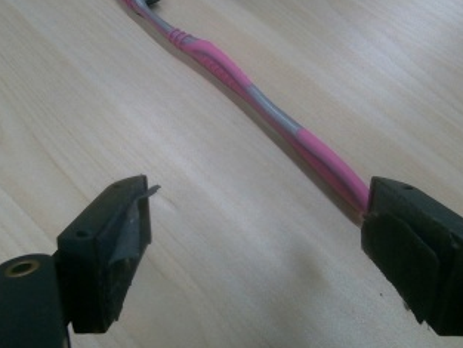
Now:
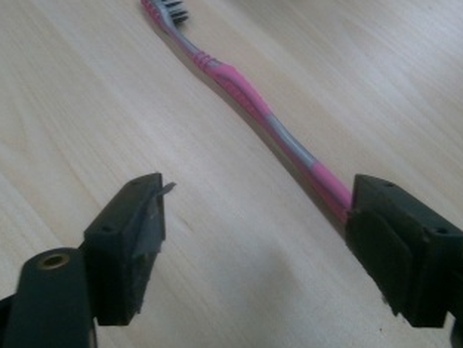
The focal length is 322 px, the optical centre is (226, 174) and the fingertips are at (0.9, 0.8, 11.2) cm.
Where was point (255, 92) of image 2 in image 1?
[233, 64]
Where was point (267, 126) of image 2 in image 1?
[248, 99]
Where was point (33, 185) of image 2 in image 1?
[11, 176]
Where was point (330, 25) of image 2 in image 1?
out of view
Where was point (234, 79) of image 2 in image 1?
[211, 53]
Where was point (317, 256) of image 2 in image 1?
[326, 240]
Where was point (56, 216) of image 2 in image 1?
[37, 205]
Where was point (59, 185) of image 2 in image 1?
[39, 174]
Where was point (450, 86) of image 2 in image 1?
[448, 53]
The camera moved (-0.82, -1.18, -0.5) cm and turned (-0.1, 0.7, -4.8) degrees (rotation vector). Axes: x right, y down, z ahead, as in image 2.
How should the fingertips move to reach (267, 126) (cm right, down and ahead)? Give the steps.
Same point in image 1: (248, 99)
Lens distortion: small
Without the rotation = (248, 99) rotated by (0.1, -0.7, 4.8) degrees = (250, 100)
Parallax in y = 100 − 126 = -26 px
Pixels from centre = 100 − 174 = -74 px
Depth = (focal length × move down − pixels from centre × move ahead) ÷ parallax = (322 × (-1.18) − (-74) × (-0.5)) ÷ (-26) = (-379.96 − 37) ÷ (-26) = -416.96 ÷ (-26) = 16.0 cm
Right of the camera = (x − centre x) × depth ÷ focal length = (267 − 226) × 16.0 ÷ 322 = 2.0 cm
Down from the camera = (y − centre y) × depth ÷ focal length = (126 − 174) × 16.0 ÷ 322 = -2.4 cm
From the fingertips = (right, down, depth) − fingertips = (2.0, -2.4, 16.0) − (0.9, 0.8, 11.2) = (1.1, -3.2, 4.8) cm
Would closing now pinch that exact spot? no
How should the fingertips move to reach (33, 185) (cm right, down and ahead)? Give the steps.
Same point in image 1: (11, 176)
Lens distortion: small
Without the rotation = (11, 176) rotated by (0.1, -0.7, 4.8) degrees = (6, 157)
Parallax in y = 157 − 185 = -28 px
Pixels from centre = 157 − 174 = -17 px
Depth = (focal length × move down − pixels from centre × move ahead) ÷ parallax = (322 × (-1.18) − (-17) × (-0.5)) ÷ (-28) = (-379.96 − 8.5) ÷ (-28) = -388.46 ÷ (-28) = 13.9 cm
Right of the camera = (x − centre x) × depth ÷ focal length = (33 − 226) × 13.9 ÷ 322 = -8.3 cm
Down from the camera = (y − centre y) × depth ÷ focal length = (185 − 174) × 13.9 ÷ 322 = 0.5 cm
From the fingertips = (right, down, depth) − fingertips = (-8.3, 0.5, 13.9) − (0.9, 0.8, 11.2) = (-9.2, -0.3, 2.7) cm
Would closing now pinch that exact spot? no
